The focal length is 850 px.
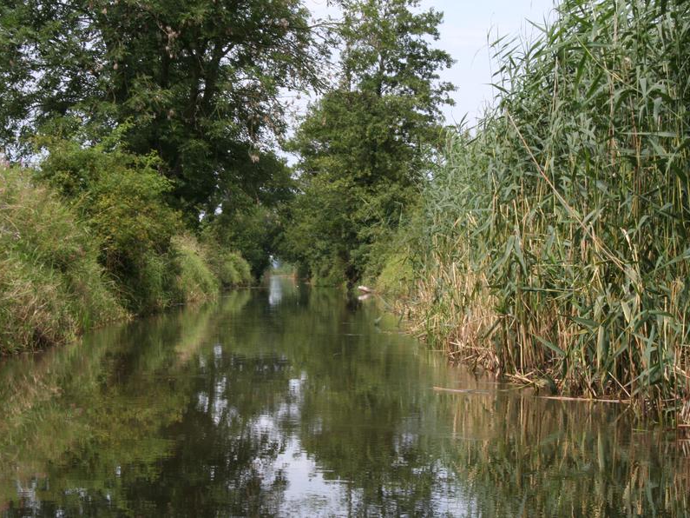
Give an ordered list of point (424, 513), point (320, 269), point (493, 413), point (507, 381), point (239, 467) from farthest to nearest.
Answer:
1. point (320, 269)
2. point (507, 381)
3. point (493, 413)
4. point (239, 467)
5. point (424, 513)

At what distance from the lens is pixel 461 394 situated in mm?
8582

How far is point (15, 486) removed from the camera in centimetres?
489

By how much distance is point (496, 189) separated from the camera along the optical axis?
899 cm

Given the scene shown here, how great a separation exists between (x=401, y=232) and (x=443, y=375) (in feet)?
32.0

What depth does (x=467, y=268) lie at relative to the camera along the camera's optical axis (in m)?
11.2

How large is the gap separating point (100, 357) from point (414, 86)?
34591 millimetres

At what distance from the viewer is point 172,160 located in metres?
26.9

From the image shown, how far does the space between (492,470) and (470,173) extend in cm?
633

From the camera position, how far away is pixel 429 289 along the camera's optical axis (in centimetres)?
1407

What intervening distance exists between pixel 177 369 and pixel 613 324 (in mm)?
5186

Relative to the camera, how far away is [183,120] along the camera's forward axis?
85.0 ft

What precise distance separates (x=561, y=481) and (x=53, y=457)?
331cm

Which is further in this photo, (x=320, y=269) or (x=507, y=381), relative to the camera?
(x=320, y=269)

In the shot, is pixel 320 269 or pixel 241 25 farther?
pixel 320 269

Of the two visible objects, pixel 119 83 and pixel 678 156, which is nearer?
pixel 678 156

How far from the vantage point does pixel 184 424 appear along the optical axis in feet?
22.1

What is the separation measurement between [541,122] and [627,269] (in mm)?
2530

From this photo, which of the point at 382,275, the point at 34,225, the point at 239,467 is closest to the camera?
the point at 239,467

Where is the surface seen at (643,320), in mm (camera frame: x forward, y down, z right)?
(6481, 468, 2283)

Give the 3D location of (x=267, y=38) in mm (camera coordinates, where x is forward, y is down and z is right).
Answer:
(26101, -6786, -2382)

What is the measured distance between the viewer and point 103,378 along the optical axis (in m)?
9.26

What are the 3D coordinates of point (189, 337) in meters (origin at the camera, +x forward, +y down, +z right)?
(14.23, 1.32, -2.61)
